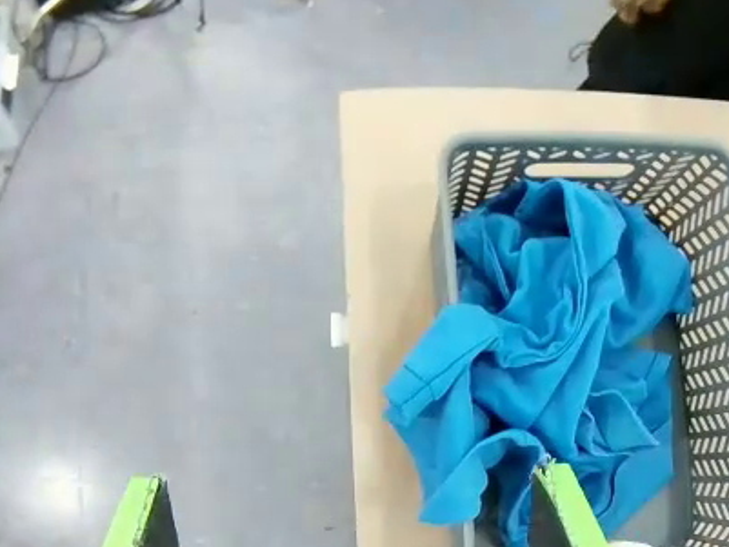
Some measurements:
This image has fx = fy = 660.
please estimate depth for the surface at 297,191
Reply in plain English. The surface at 297,191 appears at a camera distance of 4.8 ft.
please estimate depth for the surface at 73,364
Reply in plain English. The surface at 73,364 appears at a camera distance of 4.4 ft.
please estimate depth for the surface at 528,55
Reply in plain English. The surface at 528,55 appears at a camera distance of 5.1 ft.
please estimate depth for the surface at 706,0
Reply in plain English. The surface at 706,0 appears at a camera distance of 2.2 ft.
